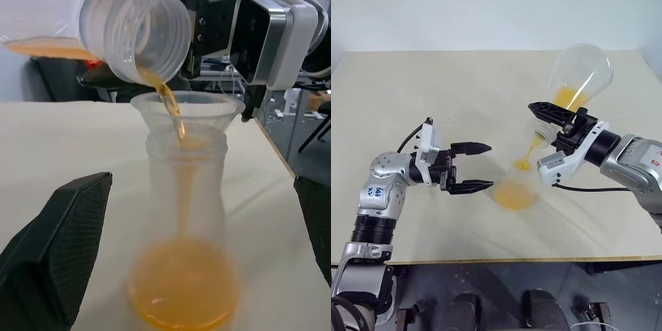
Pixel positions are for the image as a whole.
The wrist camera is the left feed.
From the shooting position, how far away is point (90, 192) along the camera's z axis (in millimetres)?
82

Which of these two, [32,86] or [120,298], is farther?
[32,86]

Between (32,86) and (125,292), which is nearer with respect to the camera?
(125,292)

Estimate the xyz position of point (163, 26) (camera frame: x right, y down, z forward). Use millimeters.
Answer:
(-1, -73, 141)

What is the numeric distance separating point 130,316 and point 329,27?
0.983 feet

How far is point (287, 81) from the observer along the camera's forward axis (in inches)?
6.18

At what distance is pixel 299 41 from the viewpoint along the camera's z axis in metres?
0.144

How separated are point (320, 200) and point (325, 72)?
0.258 m

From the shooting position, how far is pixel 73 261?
6.9cm

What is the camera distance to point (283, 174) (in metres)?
0.376

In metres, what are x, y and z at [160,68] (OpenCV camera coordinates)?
(-0.002, -0.054, 0.152)

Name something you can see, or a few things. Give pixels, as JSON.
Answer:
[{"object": "funnel", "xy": [188, 108]}, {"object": "bottle", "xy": [187, 233]}]

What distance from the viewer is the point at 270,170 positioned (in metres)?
0.386

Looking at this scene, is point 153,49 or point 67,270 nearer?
point 67,270

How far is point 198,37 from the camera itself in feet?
0.513

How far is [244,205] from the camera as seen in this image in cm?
31.1

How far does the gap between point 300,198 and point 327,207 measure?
20mm

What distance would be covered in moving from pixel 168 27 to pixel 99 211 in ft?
0.345
